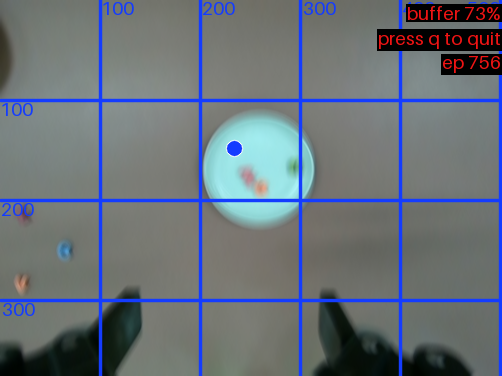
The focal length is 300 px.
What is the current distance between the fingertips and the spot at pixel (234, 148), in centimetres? My estimate: 41.4 centimetres.
